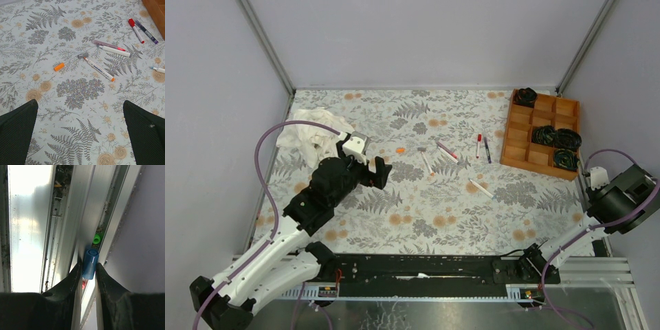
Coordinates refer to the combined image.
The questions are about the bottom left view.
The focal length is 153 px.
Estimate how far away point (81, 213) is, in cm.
8.9
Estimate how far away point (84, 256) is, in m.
0.139
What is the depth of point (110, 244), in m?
0.145
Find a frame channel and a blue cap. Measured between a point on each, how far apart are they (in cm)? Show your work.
Frame channel: at (104, 213), depth ≈ 13.0 cm
Blue cap: at (90, 263), depth ≈ 13.5 cm
Gap in the image plane ≈ 4.4 cm
Depth gap = 13.5 - 13.0 = 0.5 cm
Distance = sqrt(gap in the image plane^2 + depth gap^2) = sqrt(4.4^2 + 0.5^2) = 4.4 cm
